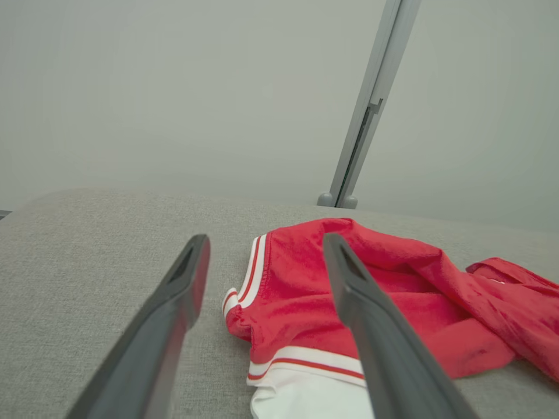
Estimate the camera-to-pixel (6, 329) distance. 204 mm
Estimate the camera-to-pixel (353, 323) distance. 77 mm
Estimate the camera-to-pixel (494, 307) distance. 238 mm
